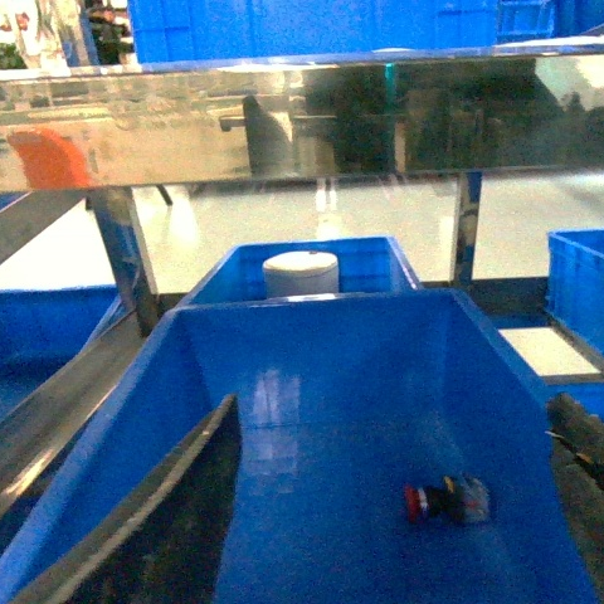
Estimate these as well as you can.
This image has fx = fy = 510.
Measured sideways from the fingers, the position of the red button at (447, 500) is 9.5 cm right.
